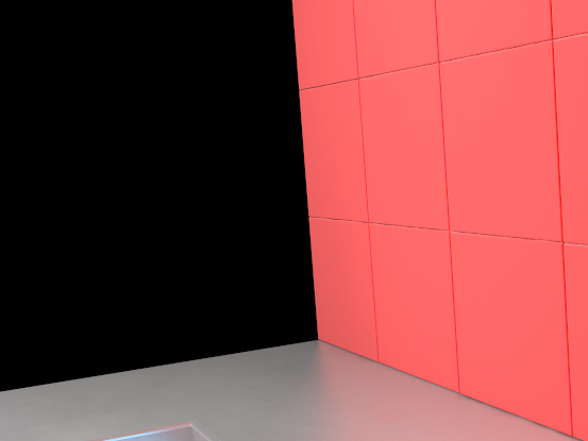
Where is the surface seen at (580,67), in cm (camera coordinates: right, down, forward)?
(67, -36, 230)

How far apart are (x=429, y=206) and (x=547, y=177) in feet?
1.85

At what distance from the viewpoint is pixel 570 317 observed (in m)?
2.42

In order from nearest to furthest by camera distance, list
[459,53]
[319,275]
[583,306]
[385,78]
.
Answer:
[583,306] < [459,53] < [385,78] < [319,275]

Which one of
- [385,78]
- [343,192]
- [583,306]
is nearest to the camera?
[583,306]

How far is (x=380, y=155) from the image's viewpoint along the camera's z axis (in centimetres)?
321

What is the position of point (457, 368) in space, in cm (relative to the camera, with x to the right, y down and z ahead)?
(49, 45, 291)

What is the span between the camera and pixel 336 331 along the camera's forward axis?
3.66 meters

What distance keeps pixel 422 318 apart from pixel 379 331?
31 cm

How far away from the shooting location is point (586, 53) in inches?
89.6

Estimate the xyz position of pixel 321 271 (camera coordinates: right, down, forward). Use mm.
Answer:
(107, 201, 3725)

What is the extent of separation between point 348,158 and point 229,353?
2.95 ft

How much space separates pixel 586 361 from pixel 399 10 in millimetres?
1241

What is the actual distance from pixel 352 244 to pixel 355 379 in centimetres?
53

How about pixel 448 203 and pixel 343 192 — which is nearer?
pixel 448 203

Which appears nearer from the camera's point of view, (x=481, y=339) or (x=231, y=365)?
(x=481, y=339)

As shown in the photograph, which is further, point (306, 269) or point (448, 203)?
point (306, 269)

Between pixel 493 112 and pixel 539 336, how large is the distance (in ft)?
2.01

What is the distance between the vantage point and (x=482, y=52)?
2.64m

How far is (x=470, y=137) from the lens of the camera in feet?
8.95

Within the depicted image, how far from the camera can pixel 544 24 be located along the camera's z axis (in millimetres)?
2397

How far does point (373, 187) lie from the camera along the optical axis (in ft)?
10.7

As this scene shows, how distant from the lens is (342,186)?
137 inches
